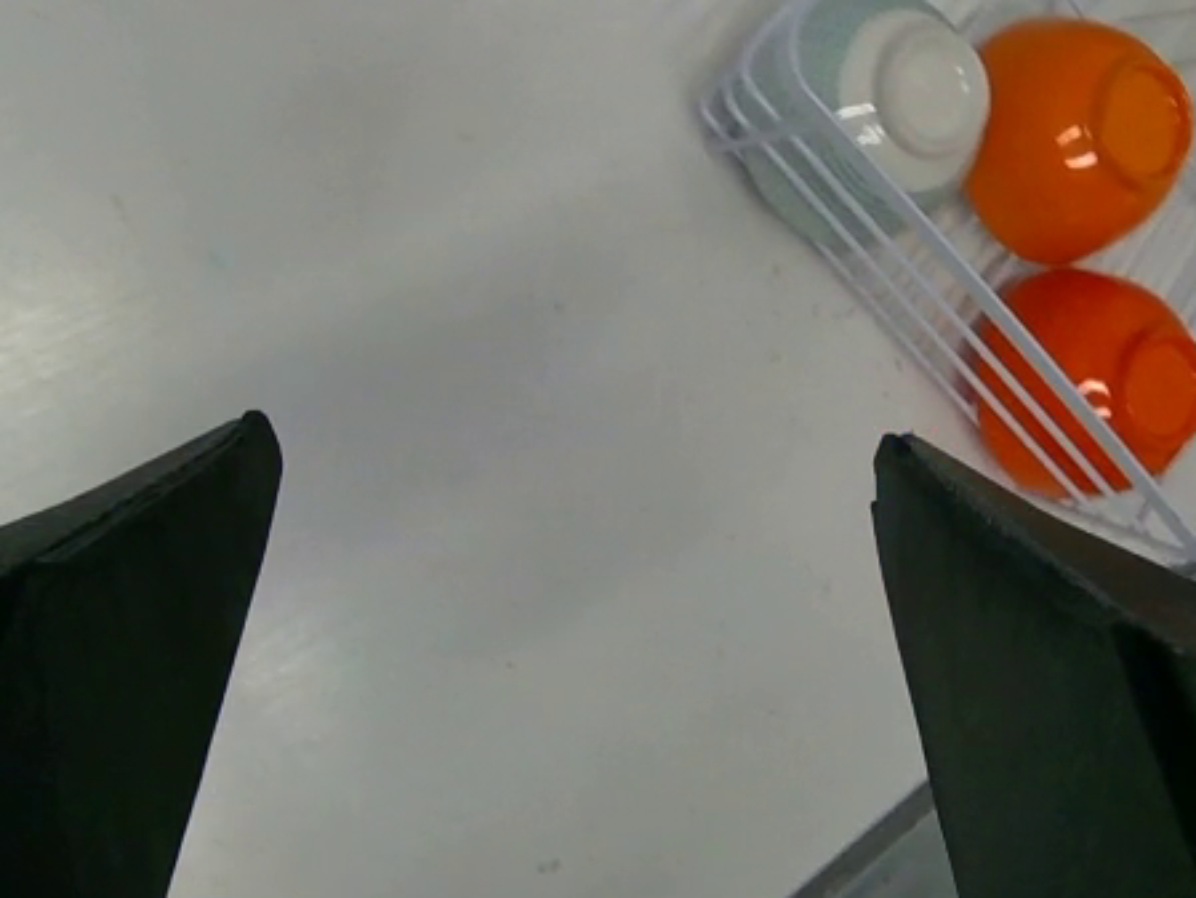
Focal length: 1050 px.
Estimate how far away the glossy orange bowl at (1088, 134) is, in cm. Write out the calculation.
Physical size ≈ 10.5 cm
Edge pixels: (1066, 263), (1095, 25)
Size in pixels = √((1095 - 1066)² + (263 - 25)²) = 240 px
Depth = focal length × physical size / size in pixels = 1050 × 10.5 / 240 = 45.9 cm
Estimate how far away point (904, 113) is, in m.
0.39
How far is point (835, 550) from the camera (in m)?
0.47
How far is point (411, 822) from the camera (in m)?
0.39
